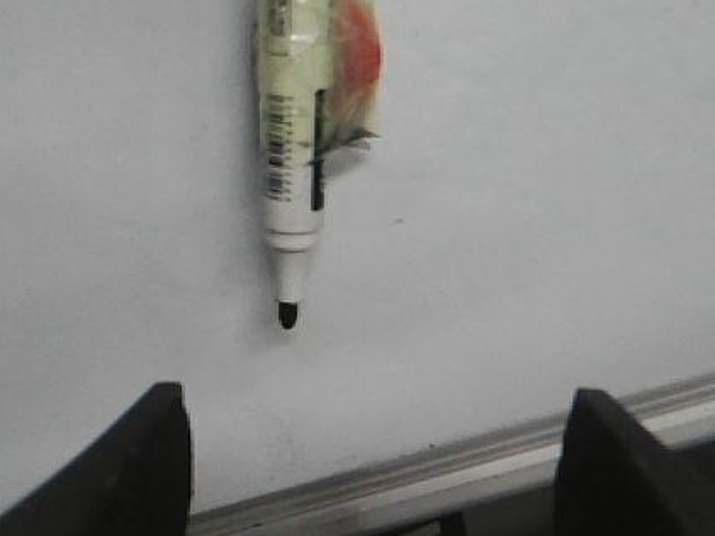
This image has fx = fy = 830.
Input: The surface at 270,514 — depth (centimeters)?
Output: 23.6 cm
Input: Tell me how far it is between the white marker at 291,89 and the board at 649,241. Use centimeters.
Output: 10.7 cm
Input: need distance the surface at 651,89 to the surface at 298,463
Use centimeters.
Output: 13.5 cm
